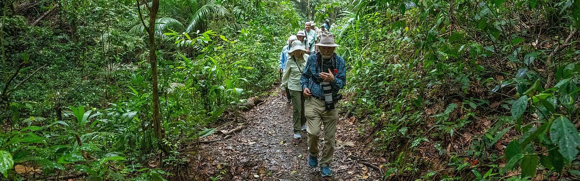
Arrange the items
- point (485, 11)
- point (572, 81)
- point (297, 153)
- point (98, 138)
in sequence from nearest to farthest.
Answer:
point (572, 81), point (485, 11), point (98, 138), point (297, 153)

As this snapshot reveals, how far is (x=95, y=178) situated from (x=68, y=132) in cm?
101

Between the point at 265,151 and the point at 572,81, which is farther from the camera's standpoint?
the point at 265,151

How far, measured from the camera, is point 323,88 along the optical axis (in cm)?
410

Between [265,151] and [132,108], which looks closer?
[132,108]

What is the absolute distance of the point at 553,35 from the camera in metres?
4.08

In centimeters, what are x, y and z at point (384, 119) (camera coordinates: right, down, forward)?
(157, 48, 536)

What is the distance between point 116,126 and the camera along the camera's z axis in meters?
4.50

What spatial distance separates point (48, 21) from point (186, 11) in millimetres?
5386

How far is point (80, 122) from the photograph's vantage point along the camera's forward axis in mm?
3650

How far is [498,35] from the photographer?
299 cm

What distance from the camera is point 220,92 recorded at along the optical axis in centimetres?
671

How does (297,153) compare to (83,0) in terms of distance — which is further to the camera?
(83,0)

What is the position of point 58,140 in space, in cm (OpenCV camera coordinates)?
(-265, 58, 372)

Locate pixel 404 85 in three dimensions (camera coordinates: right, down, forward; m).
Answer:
(1.91, -0.09, 5.40)

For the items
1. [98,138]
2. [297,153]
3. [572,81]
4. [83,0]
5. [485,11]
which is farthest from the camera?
[83,0]

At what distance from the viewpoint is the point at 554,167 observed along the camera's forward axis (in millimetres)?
1492

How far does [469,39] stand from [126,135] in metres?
4.65

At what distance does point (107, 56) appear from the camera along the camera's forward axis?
29.6 feet

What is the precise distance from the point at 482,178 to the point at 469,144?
90 centimetres

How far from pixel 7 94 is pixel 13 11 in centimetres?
633

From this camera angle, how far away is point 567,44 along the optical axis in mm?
3205

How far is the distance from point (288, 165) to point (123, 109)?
2.40 meters
